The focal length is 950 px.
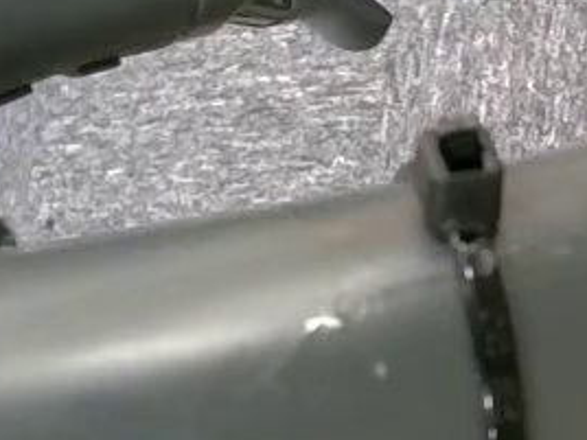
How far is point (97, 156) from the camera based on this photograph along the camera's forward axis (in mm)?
1026

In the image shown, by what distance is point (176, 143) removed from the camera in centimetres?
95.1

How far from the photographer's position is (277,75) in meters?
0.877

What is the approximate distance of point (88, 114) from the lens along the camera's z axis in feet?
3.453

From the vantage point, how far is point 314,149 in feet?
2.734

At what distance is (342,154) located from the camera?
81.1cm
